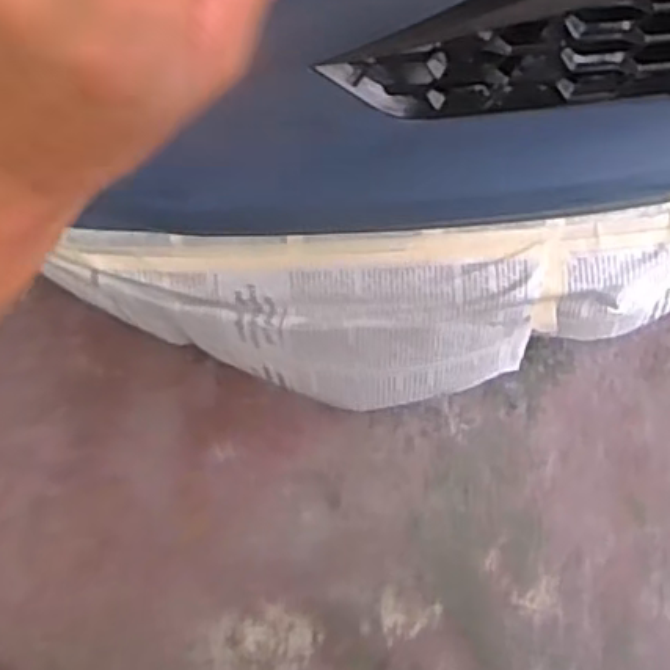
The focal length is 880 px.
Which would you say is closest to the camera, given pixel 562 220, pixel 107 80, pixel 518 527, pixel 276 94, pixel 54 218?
pixel 107 80

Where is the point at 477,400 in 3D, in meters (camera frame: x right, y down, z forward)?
(0.121, 0.053, 0.753)

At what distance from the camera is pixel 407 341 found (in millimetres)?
611

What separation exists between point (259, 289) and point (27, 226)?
360mm

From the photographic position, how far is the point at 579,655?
711 millimetres

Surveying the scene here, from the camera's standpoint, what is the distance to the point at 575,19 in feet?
1.547

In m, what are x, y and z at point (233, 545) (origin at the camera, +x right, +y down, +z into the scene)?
(-0.082, 0.168, 0.756)

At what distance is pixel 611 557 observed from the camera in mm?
720

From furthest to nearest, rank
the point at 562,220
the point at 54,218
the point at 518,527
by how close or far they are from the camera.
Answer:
the point at 518,527, the point at 562,220, the point at 54,218

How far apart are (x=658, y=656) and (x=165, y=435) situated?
432mm

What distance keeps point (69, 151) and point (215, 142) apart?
0.999ft

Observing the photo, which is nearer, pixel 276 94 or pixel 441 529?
pixel 276 94

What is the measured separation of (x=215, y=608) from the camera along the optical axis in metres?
0.750

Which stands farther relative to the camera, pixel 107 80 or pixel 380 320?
pixel 380 320

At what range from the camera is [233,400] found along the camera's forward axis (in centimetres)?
76.9

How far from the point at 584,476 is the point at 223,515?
299 millimetres

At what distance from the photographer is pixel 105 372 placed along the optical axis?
783 millimetres

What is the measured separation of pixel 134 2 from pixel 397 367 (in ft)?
1.548

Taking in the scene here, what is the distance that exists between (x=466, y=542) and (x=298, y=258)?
0.958ft

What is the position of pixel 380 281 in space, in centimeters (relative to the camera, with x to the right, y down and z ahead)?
(3.1, -3.7, 58.8)

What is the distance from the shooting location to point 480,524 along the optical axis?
736 mm

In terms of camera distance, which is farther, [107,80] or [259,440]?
[259,440]

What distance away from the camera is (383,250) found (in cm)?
58.2
